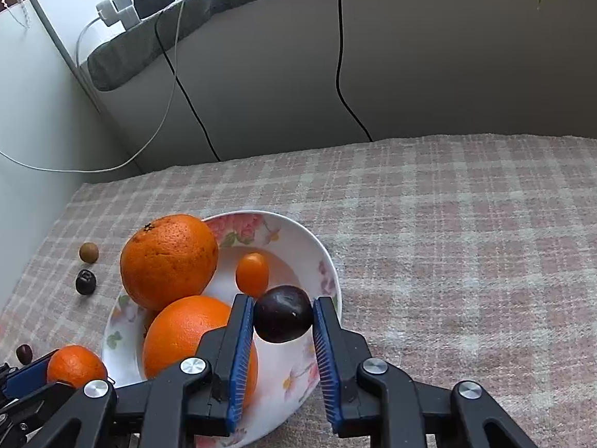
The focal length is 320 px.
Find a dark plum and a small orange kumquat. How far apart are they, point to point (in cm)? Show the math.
Dark plum: pixel (282, 313), depth ≈ 11.4 cm
Small orange kumquat: pixel (251, 272), depth ≈ 21.2 cm
Difference across the image ≈ 2.0 cm
Depth difference = 21.2 − 11.4 = 9.8 cm
Total distance = √(difference across the image² + depth difference²) = √(2.0² + 9.8²) = 10.0 cm
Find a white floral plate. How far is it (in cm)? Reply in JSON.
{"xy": [319, 254], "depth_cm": 19.3}
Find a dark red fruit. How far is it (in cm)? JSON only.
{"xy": [23, 352], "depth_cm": 25.5}
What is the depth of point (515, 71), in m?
0.276
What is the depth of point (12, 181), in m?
0.394
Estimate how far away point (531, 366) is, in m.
0.122
